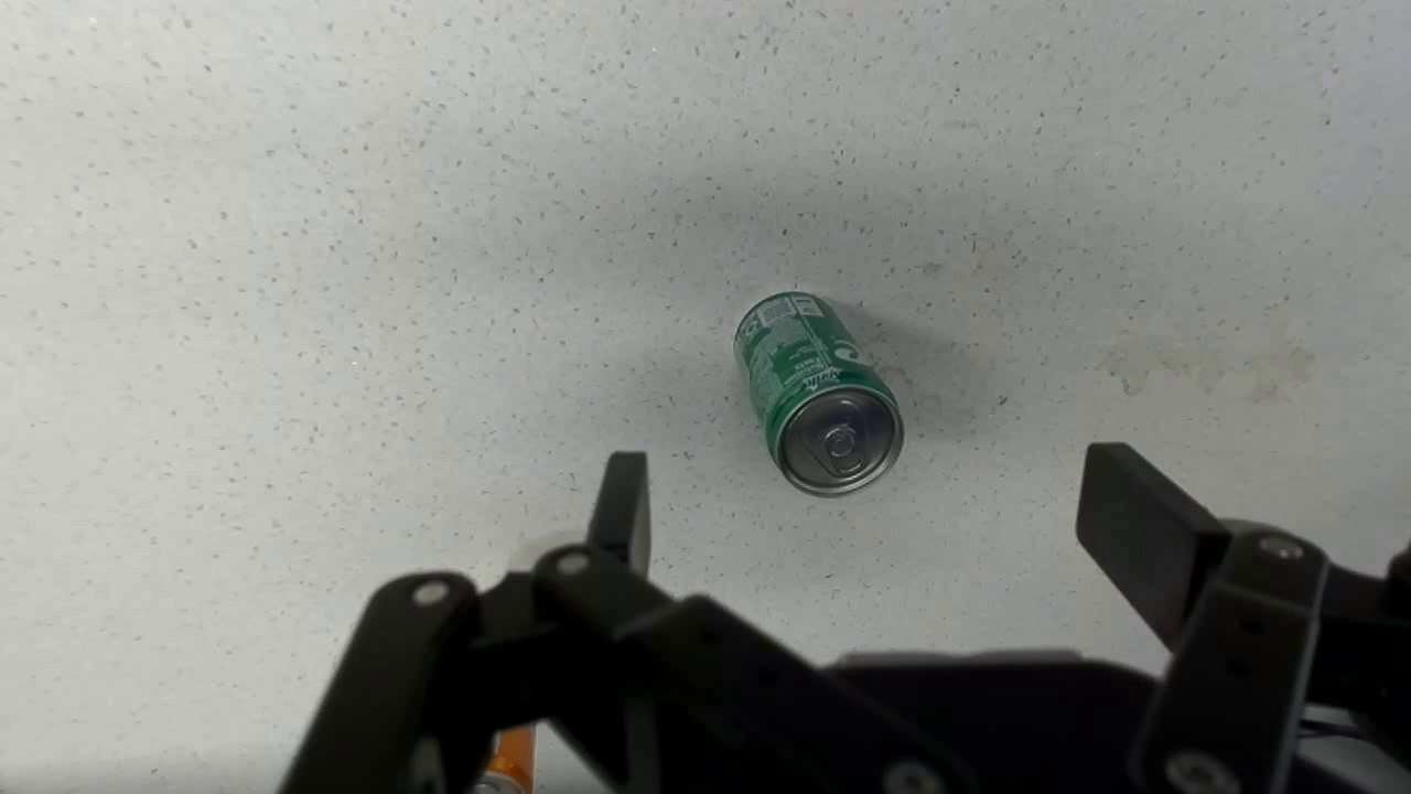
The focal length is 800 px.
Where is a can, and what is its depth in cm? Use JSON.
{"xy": [804, 357], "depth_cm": 33.9}
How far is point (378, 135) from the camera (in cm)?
34.6
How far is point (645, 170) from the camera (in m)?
0.37
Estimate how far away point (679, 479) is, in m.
0.45
